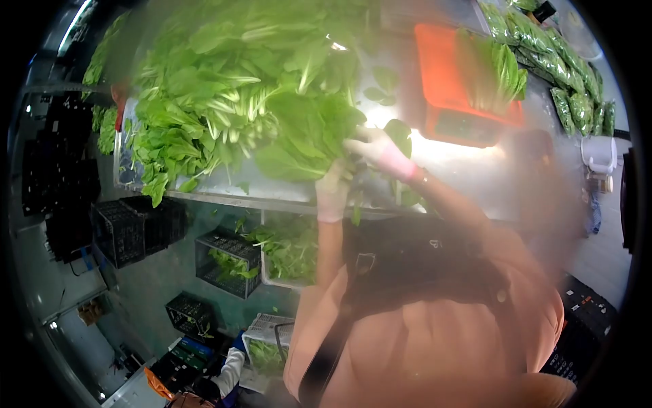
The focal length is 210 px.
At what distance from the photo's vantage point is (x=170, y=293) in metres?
1.351

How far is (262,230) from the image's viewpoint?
1092 millimetres

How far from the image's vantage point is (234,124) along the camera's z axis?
44.6cm

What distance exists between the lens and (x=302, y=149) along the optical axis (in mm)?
343

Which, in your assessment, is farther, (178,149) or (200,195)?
(200,195)

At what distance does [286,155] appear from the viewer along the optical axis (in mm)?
360

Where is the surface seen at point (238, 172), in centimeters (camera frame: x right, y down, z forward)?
(-22.0, -8.0, 54.8)

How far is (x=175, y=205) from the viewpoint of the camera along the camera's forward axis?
4.431ft

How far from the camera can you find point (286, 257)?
112.9 centimetres

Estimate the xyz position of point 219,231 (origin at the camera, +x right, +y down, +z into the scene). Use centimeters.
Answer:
(-70.7, 21.9, 138.2)

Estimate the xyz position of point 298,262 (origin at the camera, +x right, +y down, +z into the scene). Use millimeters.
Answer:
(-102, 331, 1098)

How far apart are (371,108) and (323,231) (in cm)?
32.0

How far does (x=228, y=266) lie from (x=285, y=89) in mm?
1323

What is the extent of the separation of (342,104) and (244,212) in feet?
4.084

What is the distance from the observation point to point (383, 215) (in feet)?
1.600

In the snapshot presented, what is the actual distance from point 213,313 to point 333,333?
1762 millimetres

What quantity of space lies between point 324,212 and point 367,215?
13.9 cm

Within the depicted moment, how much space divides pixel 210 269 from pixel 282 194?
46.35 inches

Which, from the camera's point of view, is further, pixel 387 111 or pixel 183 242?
pixel 183 242

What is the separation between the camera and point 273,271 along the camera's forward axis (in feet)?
3.799

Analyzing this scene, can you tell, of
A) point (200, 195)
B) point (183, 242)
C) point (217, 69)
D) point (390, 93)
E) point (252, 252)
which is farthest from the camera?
point (183, 242)

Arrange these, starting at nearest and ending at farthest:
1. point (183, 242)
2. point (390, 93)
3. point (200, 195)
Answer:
1. point (390, 93)
2. point (200, 195)
3. point (183, 242)

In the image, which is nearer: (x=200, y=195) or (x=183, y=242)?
(x=200, y=195)
